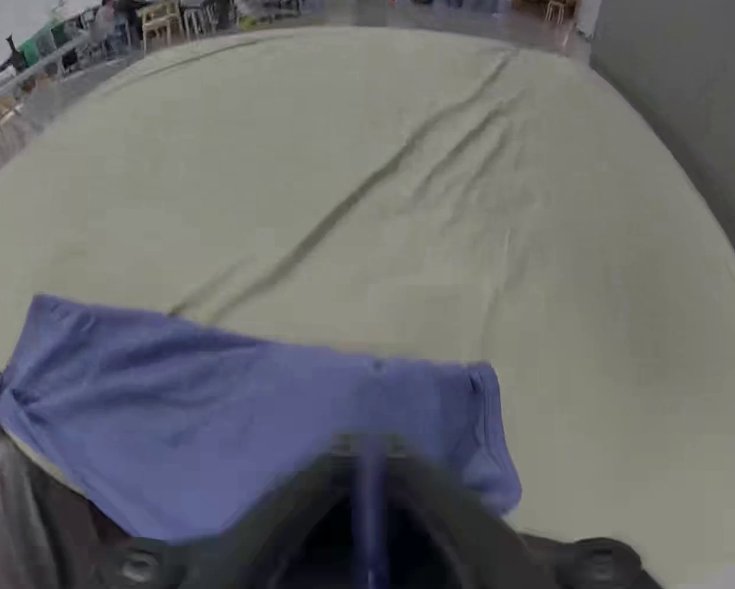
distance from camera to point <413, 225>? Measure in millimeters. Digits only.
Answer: 366
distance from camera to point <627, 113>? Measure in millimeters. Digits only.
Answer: 620
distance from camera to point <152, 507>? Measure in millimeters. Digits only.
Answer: 185
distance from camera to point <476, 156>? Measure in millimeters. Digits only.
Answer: 449
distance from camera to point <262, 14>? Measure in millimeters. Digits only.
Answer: 3285
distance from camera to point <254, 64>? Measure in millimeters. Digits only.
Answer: 738
